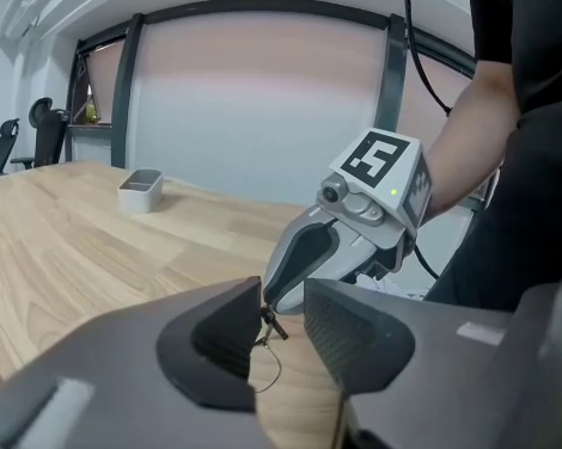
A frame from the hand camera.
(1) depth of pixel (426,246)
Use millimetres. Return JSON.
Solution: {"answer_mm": 1065}
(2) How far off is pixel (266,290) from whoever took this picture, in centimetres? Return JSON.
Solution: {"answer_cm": 17.1}
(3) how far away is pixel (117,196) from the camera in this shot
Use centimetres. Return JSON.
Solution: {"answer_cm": 44.7}
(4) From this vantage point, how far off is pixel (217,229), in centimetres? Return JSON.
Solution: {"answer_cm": 42.1}
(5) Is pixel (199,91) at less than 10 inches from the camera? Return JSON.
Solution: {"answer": false}
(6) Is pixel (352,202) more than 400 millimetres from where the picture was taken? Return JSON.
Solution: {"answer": false}
